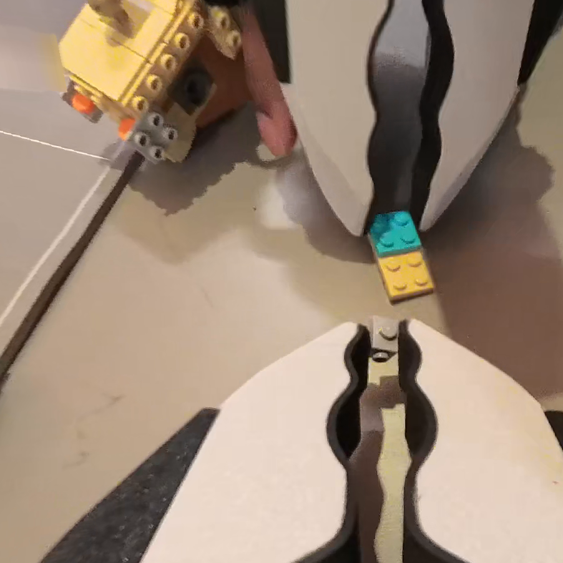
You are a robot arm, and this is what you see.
Operator: how far is point (50,190) from point (510,6) in real life
Answer in a sentence.
Robot: I get 175mm.
Operator: In terms of distance from the camera, by what margin does point (556,188) exceed point (97,517)? Tell me briefly.
Robot: Around 112mm, I think.
Operator: Any idea how far point (350,294) is from point (448,455)? Answer in a sentence.
Robot: I'd say 107mm.
Operator: Distance of point (510,6) from the lens? Tell me briefly.
Robot: Maybe 141mm.
Operator: In terms of distance from the camera, by what margin does point (350,294) exceed point (378,450)? Tell me briefly.
Robot: Approximately 32mm.
